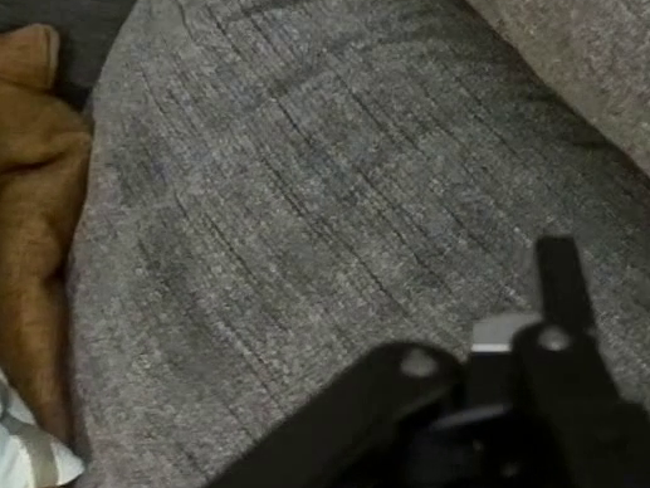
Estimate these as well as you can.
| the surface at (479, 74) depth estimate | 45 cm. |
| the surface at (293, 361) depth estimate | 45 cm. |
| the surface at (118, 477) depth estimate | 50 cm. |
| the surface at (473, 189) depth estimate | 43 cm. |
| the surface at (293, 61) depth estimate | 50 cm. |
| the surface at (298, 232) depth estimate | 47 cm. |
